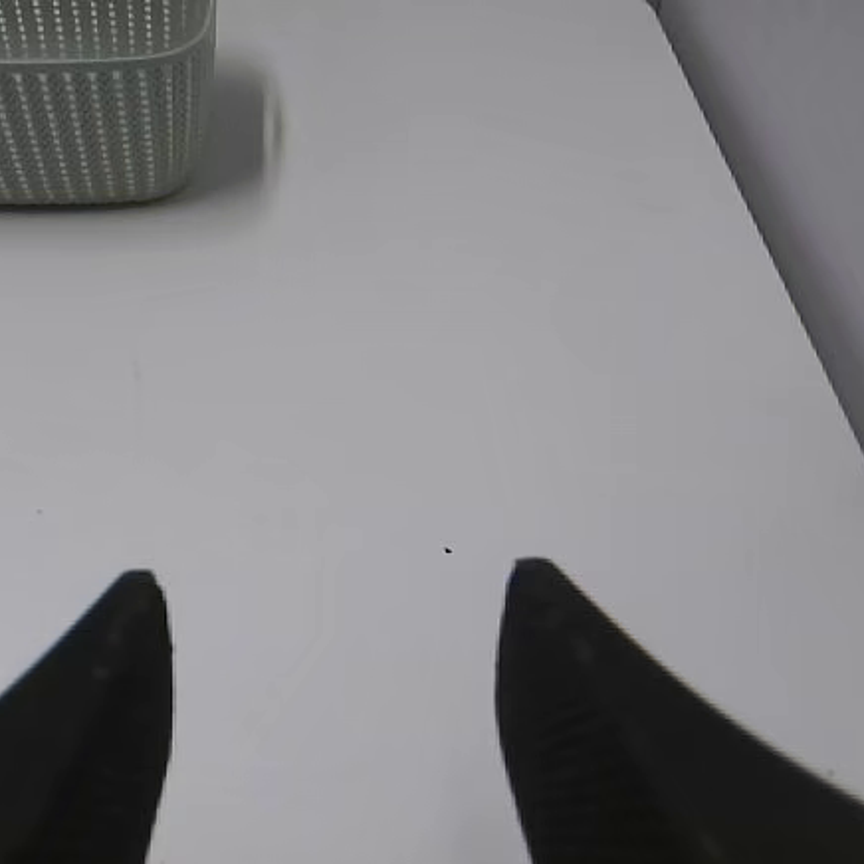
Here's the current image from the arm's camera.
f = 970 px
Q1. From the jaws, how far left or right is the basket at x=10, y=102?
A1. Just about 14.1 centimeters left.

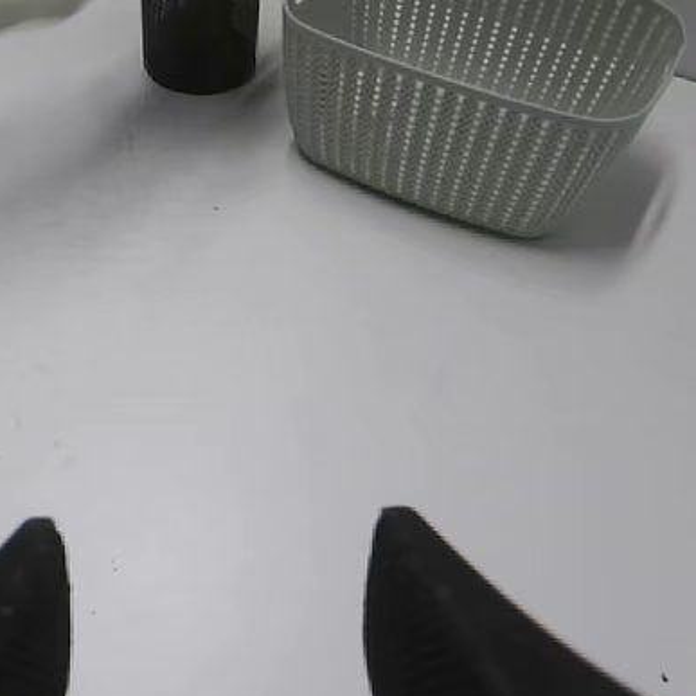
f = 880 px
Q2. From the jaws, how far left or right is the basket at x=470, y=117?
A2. Just about 13.2 centimeters right.

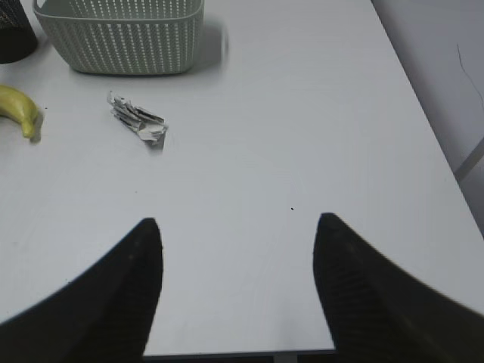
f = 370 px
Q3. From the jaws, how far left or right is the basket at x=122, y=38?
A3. Just about 13.3 centimeters left.

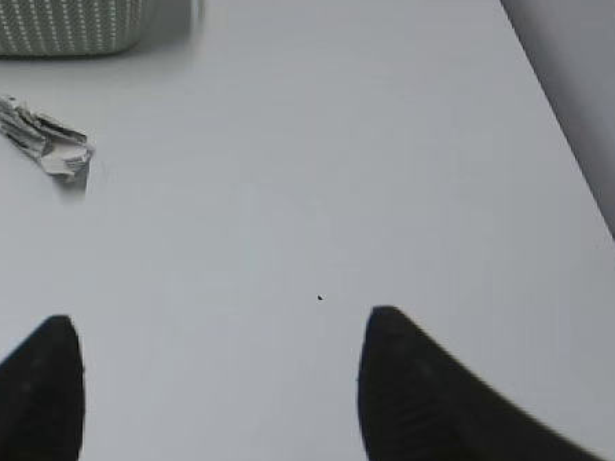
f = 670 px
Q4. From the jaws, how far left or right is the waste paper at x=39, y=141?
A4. Just about 11.4 centimeters left.

